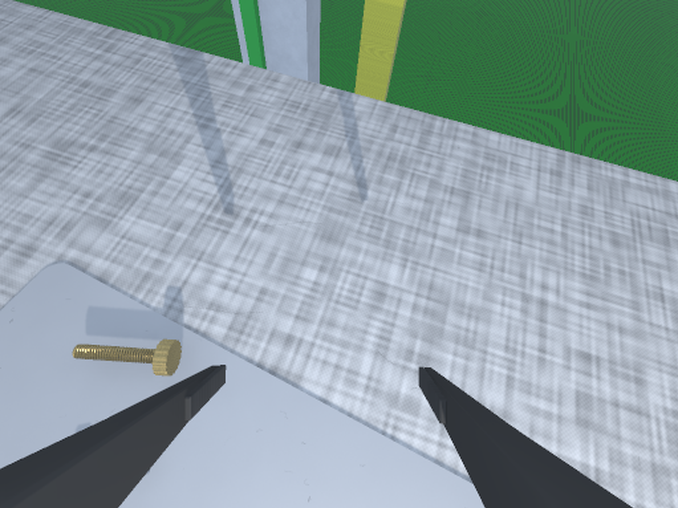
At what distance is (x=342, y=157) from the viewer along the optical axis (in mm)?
283

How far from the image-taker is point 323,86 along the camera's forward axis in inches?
12.74

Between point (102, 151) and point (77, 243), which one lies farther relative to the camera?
point (102, 151)

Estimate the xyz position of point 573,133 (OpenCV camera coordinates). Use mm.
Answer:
(1135, -586, 1671)

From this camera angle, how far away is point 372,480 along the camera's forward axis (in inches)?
6.93

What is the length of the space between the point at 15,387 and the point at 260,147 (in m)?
0.216

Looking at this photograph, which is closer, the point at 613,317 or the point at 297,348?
the point at 297,348

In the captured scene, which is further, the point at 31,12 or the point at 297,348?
the point at 31,12

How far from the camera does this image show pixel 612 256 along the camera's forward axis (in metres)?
0.252

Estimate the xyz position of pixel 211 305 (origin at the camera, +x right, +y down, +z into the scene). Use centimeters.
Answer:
(-8.0, 3.2, 21.6)

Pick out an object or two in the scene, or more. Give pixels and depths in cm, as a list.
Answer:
- bolt (158,357): 18.0 cm

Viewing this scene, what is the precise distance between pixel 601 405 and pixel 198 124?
0.348 metres

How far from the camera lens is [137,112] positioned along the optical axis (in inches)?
11.54

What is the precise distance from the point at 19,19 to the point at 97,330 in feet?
1.180

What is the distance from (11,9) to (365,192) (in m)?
0.415

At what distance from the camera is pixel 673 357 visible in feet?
0.716

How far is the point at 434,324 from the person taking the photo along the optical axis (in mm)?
219

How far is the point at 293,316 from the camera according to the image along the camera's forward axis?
0.710 feet
